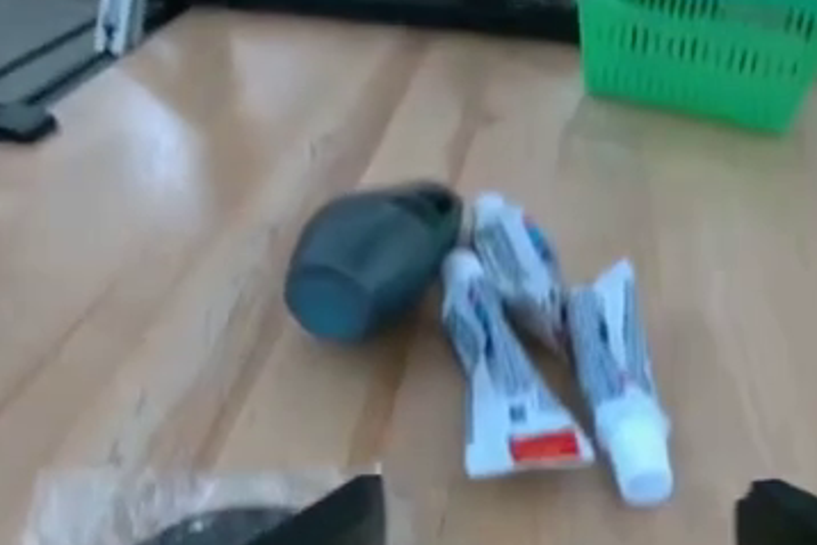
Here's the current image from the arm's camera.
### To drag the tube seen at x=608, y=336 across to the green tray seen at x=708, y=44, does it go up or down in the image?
up

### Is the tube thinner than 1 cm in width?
no

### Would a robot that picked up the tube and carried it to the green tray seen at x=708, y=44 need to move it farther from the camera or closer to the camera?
farther

